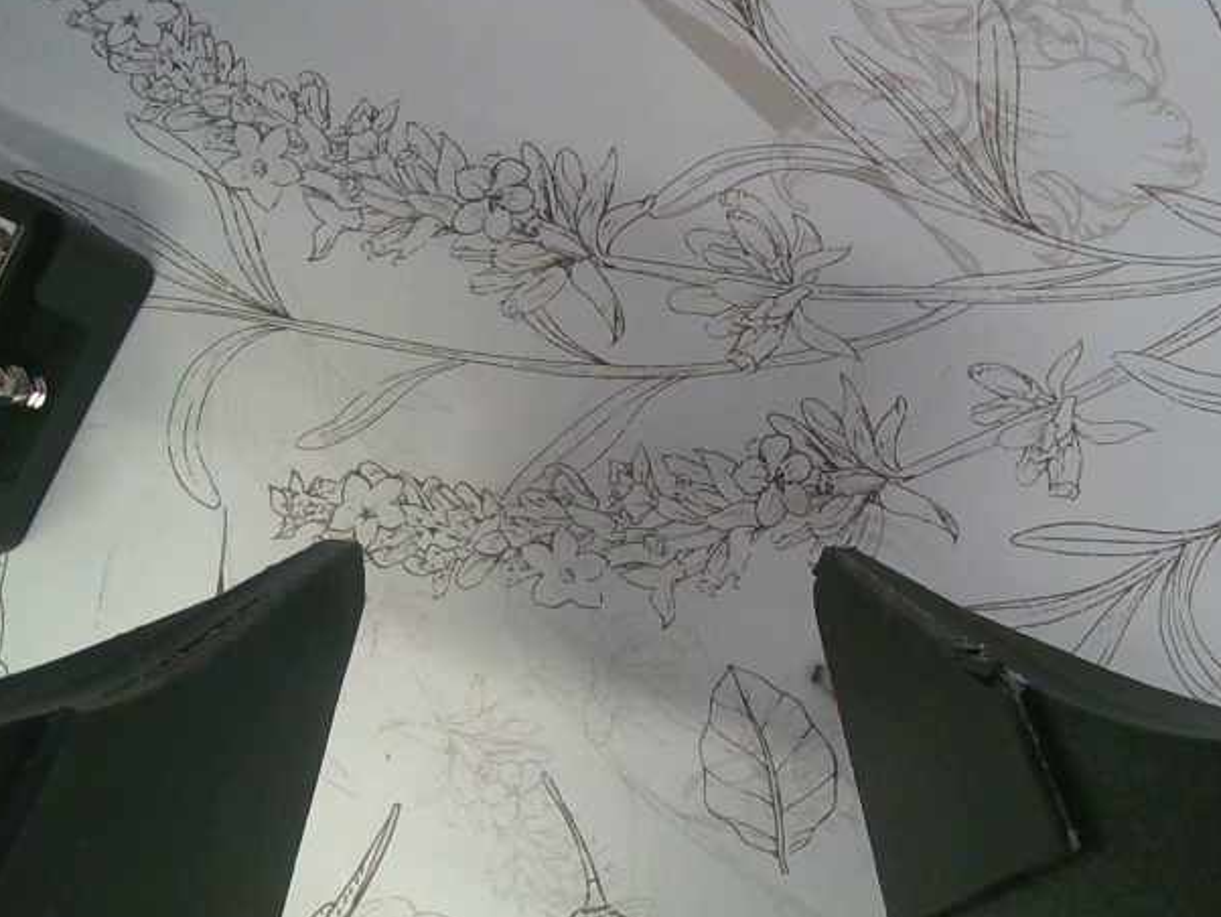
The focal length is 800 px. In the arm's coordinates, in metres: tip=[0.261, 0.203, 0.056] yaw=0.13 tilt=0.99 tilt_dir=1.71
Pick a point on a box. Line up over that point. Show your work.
Box: pixel (15, 382)
Spot straight below the gripper: (580, 561)
Offset right in the picture ≈ -0.131 m
Offset up in the picture ≈ 0.041 m
Picture right, in the arm's axes = (cos(yaw), sin(yaw)) = (cos(0.13), sin(0.13)) = (0.992, 0.130)
Picture up, in the arm's axes = (-sin(yaw), cos(yaw)) = (-0.130, 0.992)
Move = offset right × picture right + offset up × picture up = -0.131 × (0.992, 0.130) + 0.041 × (-0.130, 0.992) = (-0.135, 0.024) m
Goal = tip + move = (0.261, 0.203) + (-0.135, 0.024) = (0.126, 0.227) m
Distance to move = √((-0.135)² + 0.024²) = 0.137 m
Lined up to begin with (within 0.02 m)? 0.137 ≥ 0.02, so no
